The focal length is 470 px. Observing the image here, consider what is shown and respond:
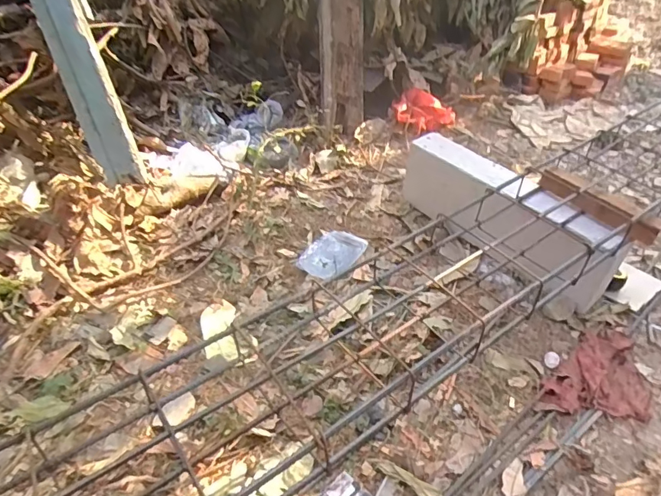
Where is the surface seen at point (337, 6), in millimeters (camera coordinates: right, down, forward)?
(21, -738, 1428)

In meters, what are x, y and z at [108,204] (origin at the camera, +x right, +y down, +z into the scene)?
(-0.533, -0.104, 1.125)

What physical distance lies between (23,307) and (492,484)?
981 millimetres

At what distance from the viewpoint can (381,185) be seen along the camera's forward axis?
1.42 meters

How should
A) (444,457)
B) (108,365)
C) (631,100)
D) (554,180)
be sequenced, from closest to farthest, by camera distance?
(444,457) → (108,365) → (554,180) → (631,100)

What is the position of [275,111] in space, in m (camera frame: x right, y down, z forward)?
(-0.173, -0.429, 1.469)

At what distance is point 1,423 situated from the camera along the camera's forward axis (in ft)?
2.72

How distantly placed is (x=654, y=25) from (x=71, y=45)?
251.9 centimetres

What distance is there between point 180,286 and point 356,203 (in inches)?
21.47

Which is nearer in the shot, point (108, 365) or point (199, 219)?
point (108, 365)

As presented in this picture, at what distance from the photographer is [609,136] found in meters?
1.50

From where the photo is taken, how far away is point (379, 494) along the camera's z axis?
2.576 ft

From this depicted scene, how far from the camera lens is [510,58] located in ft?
5.29

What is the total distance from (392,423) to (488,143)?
1.04 meters

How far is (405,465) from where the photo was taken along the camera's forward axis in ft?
2.68

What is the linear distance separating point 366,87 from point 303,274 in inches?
29.59

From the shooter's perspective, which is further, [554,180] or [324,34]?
[324,34]

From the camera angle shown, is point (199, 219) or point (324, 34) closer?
point (199, 219)

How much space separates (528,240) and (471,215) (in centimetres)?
12.5

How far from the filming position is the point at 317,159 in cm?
146.7

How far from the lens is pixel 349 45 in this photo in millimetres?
1473

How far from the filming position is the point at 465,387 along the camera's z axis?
0.94 metres

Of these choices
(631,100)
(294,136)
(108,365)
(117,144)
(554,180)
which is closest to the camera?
(108,365)
